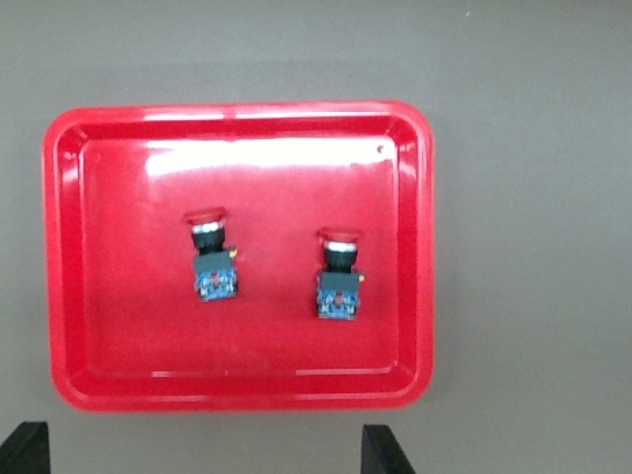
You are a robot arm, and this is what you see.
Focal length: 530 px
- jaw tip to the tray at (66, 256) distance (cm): 33.4
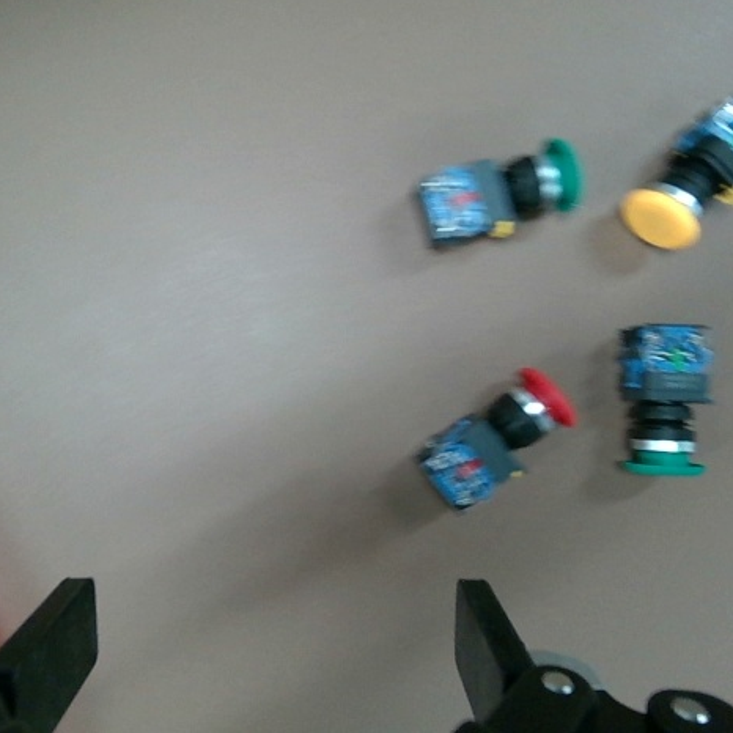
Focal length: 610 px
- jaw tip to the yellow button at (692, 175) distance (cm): 29.4
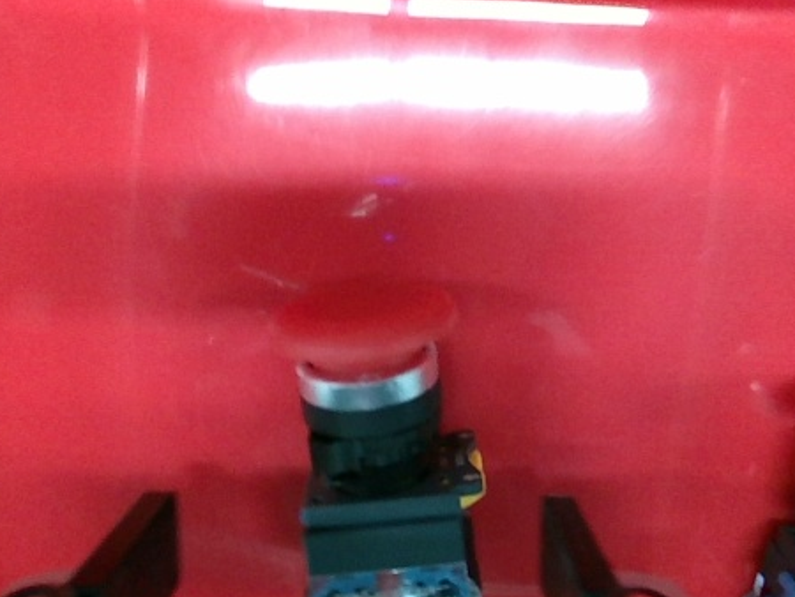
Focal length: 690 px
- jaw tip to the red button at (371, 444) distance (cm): 4.2
